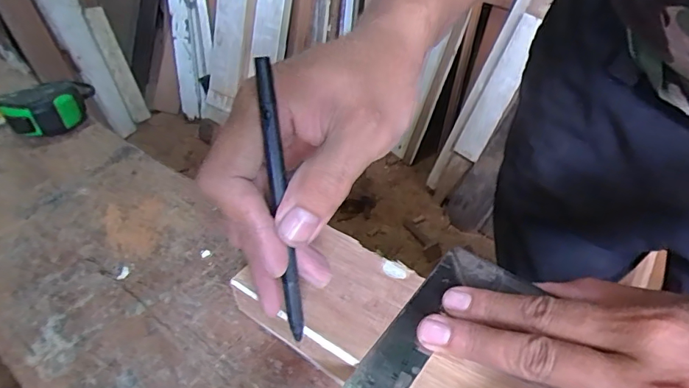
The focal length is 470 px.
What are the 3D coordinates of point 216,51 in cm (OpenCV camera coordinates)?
(-49.7, -54.7, 181.8)

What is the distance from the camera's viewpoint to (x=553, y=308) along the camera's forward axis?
22.5cm

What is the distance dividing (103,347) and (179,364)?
59 mm

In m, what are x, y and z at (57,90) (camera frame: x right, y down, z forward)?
(-0.324, -0.116, 0.526)

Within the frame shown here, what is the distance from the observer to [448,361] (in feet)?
0.778

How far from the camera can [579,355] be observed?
0.203 metres

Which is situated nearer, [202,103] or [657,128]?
[657,128]

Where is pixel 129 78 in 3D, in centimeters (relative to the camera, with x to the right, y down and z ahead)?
(-89.9, -48.2, 196.0)

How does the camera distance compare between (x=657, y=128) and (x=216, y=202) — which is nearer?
(x=216, y=202)

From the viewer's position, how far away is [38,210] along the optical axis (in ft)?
1.401

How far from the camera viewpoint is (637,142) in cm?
41.7

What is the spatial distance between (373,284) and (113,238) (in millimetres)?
250

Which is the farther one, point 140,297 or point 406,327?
point 140,297

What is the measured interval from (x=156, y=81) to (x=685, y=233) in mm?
2061

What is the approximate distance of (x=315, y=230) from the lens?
0.211 m

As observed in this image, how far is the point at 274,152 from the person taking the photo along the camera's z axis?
205 millimetres

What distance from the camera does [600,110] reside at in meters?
0.429

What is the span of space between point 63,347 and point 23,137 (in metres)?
0.286

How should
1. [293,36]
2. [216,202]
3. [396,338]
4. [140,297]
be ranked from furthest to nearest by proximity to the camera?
[293,36]
[140,297]
[396,338]
[216,202]

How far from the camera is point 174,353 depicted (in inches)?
12.51

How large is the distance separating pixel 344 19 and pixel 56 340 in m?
1.494

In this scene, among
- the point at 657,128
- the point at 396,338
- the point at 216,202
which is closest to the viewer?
the point at 216,202

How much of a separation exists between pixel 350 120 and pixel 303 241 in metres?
0.058
